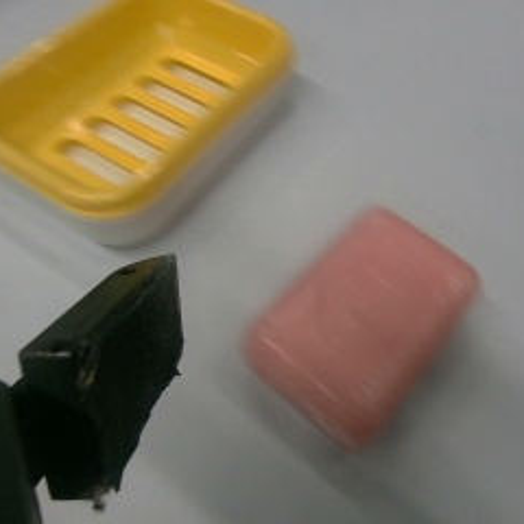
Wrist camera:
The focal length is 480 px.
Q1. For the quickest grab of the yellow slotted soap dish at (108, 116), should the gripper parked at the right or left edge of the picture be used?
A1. left

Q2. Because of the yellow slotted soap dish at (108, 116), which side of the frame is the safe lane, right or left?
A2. right

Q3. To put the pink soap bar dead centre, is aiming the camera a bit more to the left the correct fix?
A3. no

